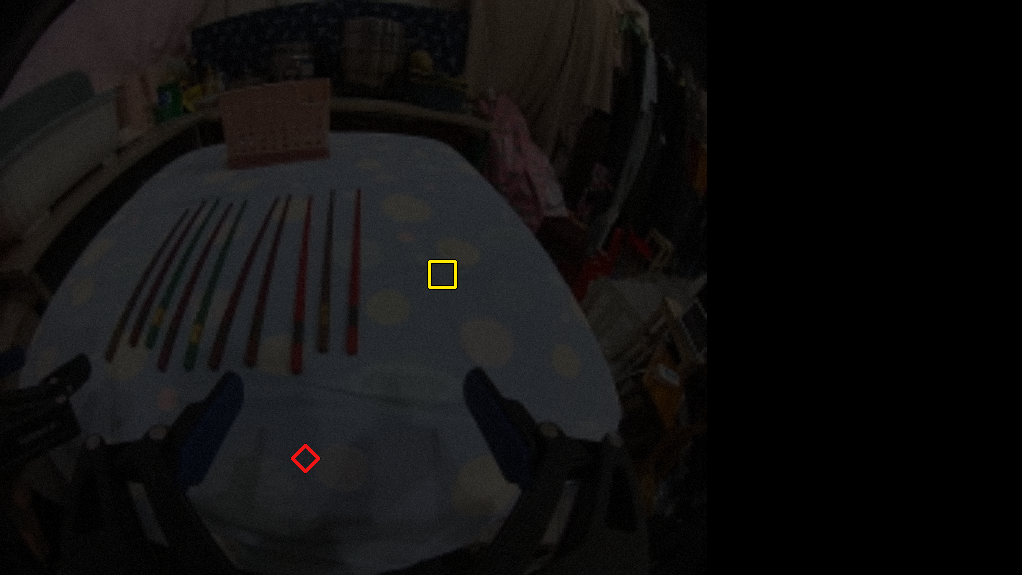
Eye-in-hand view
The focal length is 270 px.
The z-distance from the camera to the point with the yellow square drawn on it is 10 inches.
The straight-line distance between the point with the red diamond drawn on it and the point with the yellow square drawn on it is 8 inches.
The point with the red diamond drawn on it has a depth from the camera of 5 inches.
